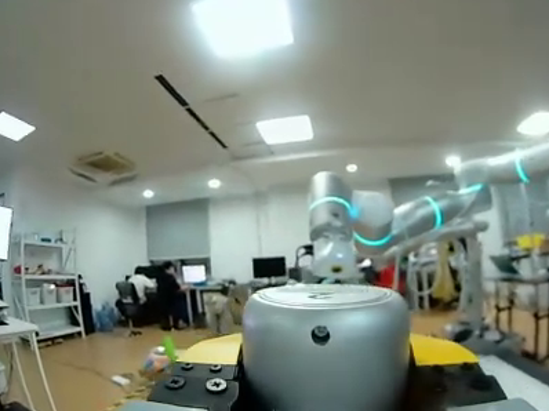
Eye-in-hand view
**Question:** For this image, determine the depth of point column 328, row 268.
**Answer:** About 54.3 centimeters

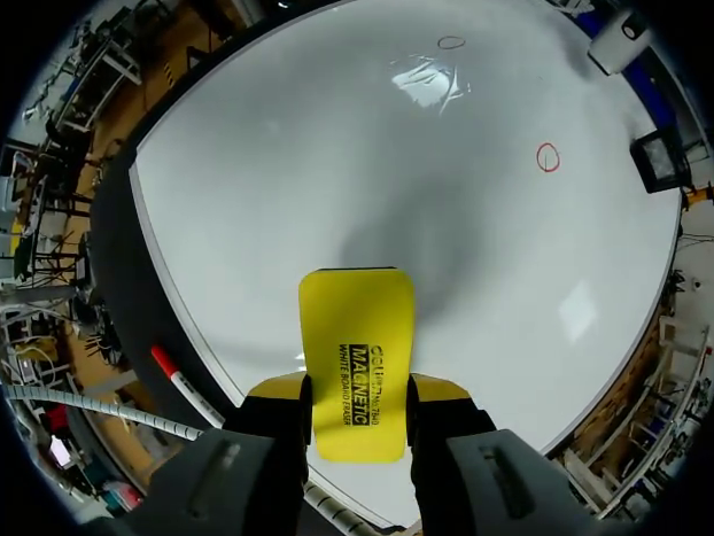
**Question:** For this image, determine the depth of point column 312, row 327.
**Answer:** About 9.2 centimeters

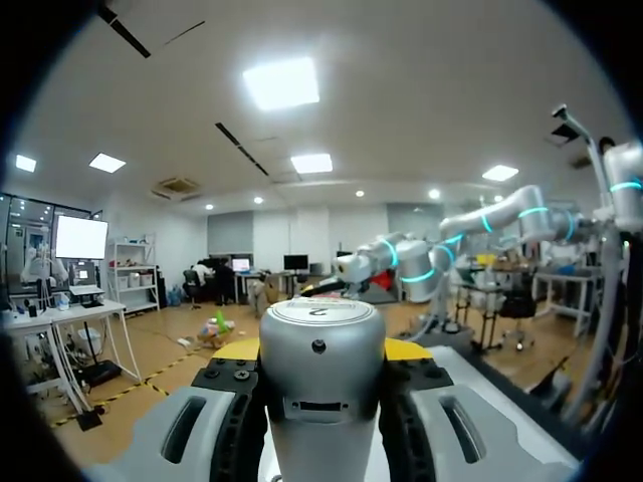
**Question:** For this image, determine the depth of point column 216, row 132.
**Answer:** About 204.2 centimeters

